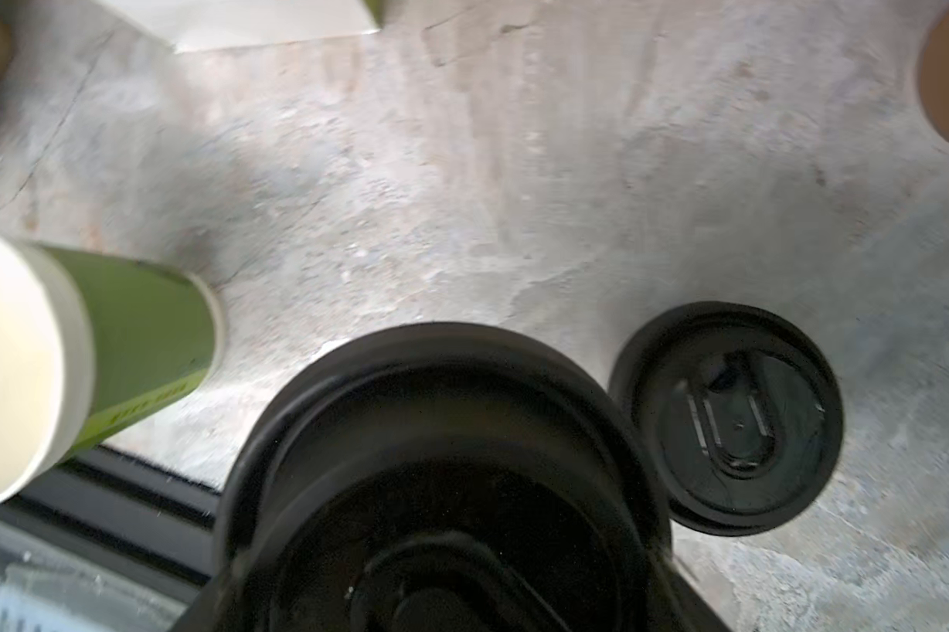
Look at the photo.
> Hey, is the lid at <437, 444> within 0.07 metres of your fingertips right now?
yep
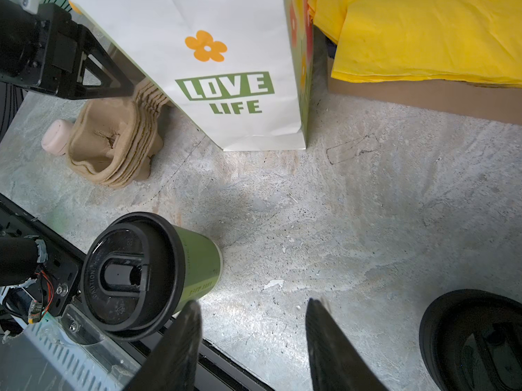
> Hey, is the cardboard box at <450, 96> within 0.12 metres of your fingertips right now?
nope
